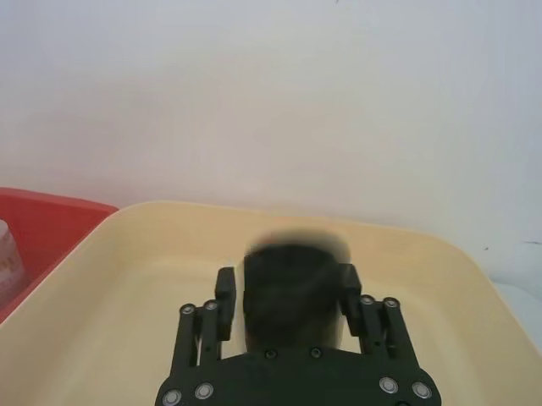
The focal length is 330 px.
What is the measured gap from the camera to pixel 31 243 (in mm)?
355

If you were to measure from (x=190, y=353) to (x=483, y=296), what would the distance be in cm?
26.8

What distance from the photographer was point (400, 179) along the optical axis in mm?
343

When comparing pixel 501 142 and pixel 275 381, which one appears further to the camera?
pixel 501 142

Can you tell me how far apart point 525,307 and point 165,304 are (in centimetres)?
37.5

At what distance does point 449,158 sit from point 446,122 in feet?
0.127

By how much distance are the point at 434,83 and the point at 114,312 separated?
352 millimetres

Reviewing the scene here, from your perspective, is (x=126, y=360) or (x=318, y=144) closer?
(x=126, y=360)

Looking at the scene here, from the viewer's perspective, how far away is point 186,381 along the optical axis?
4.13 inches

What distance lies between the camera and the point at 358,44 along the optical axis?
0.279 m

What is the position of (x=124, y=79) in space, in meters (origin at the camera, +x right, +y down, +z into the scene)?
(-0.148, -0.126, 0.337)

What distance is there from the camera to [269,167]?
36.0 centimetres

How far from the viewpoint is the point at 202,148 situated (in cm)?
36.5

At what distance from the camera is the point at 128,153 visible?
0.385m

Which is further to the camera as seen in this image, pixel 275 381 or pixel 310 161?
pixel 310 161

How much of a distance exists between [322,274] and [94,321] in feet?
0.767

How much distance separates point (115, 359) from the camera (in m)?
0.271

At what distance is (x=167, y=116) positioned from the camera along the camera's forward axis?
1.152 feet

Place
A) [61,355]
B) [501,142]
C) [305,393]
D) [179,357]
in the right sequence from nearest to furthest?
[305,393] → [179,357] → [61,355] → [501,142]

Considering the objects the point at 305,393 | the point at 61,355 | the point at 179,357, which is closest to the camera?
the point at 305,393

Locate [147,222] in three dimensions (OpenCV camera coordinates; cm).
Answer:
(-12.3, 2.0, 33.7)

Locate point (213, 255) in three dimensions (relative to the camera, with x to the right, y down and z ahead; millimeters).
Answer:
(-59, 56, 356)

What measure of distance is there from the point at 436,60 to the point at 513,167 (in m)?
0.133
